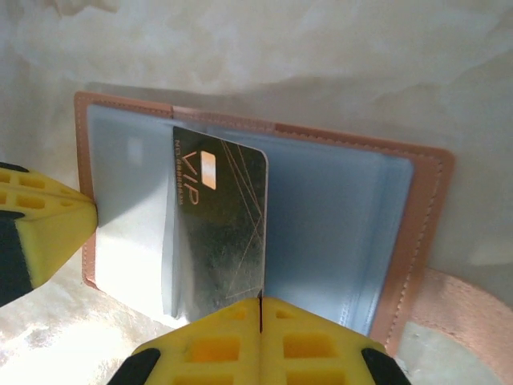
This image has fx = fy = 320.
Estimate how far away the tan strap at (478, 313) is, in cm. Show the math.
True span ≈ 2.0 cm
Edges: (459, 342), (491, 295)
Span in the image = √((491 − 459)² + (342 − 295)²) = 57 px
Depth = focal length × true span / span in the image = 320 × 2.0 / 57 = 11.2 cm
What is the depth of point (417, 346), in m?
0.116
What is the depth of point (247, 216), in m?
0.106
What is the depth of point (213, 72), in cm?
12.6
